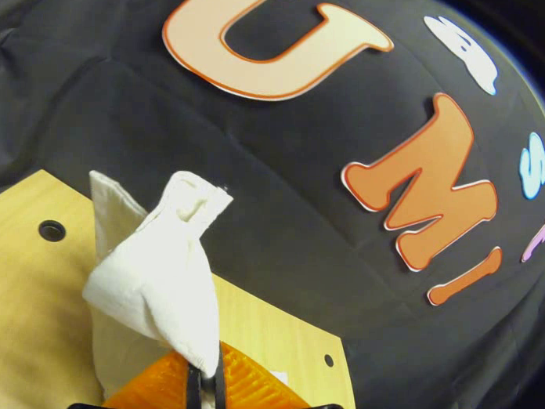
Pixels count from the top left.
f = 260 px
pixel of the tabletop: (52, 229)
